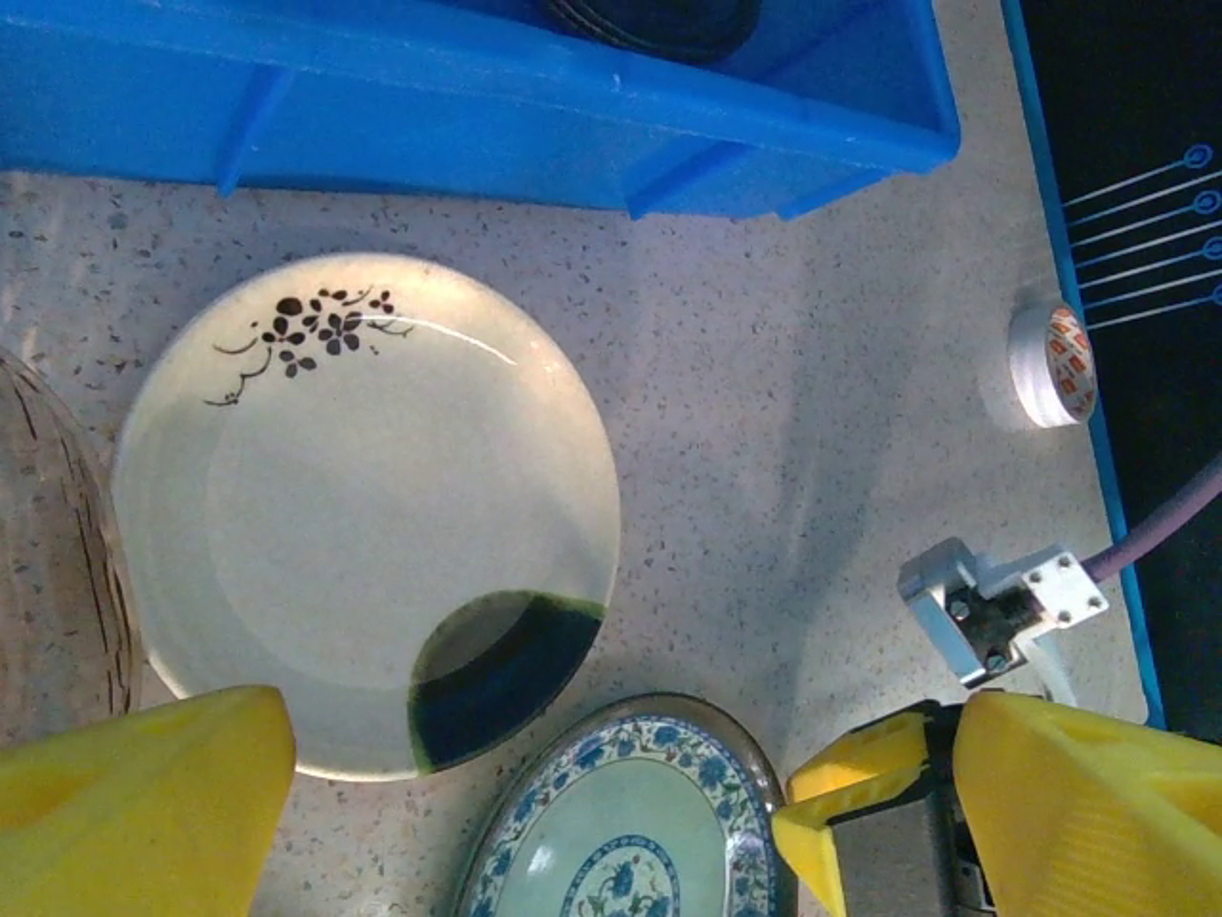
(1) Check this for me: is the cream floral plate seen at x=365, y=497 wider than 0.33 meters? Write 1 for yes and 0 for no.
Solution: 0
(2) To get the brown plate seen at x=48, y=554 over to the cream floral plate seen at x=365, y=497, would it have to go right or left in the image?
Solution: right
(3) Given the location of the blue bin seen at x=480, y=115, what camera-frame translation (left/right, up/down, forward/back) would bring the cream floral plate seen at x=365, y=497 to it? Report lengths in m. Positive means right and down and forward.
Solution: 0.040, -0.100, -0.033
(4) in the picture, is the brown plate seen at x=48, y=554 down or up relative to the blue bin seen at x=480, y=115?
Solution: down
